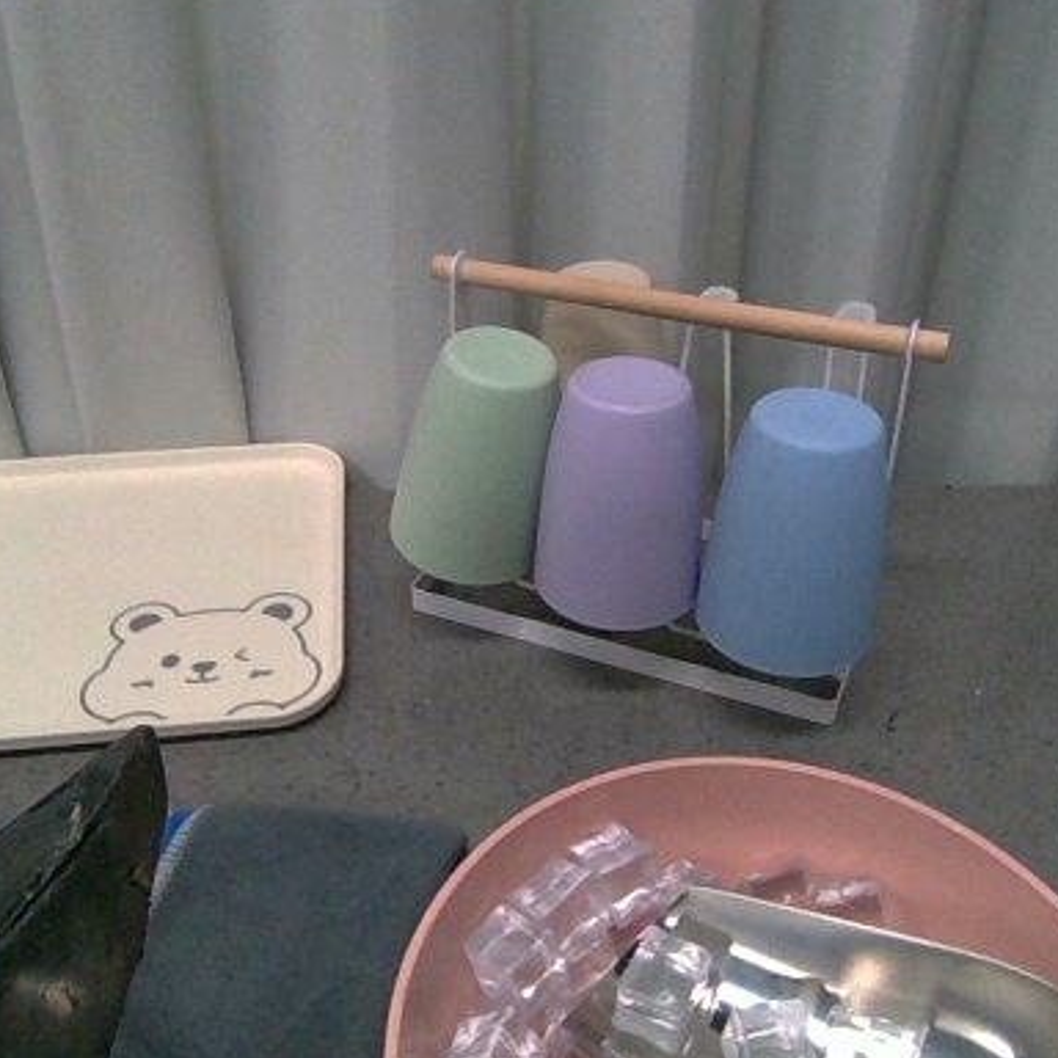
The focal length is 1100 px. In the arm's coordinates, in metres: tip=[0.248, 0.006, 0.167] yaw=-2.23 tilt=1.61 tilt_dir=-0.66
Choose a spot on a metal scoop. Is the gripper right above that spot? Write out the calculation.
Metal scoop: pixel (929, 1048)
Spot straight below the gripper: below the image
Offset right in the image ≈ 0.099 m
Offset up in the image ≈ 0.109 m
Image right, in the arm's axes = (cos(yaw), sin(yaw)) = (cos(-2.23), sin(-2.23)) = (-0.612, -0.790)
Image up, in the arm's axes = (-sin(yaw), cos(yaw)) = (0.790, -0.612)
Move = offset right × image right + offset up × image up = 0.099 × (-0.612, -0.790) + 0.109 × (0.790, -0.612) = (0.026, -0.145) m
New position = tip + move = (0.248, 0.006) + (0.026, -0.145) = (0.274, -0.139) m
Length of the move = √(0.026² + (-0.145)²) = 0.147 m
Lined up (within 0.02 m)? 0.147 ≥ 0.02, so no
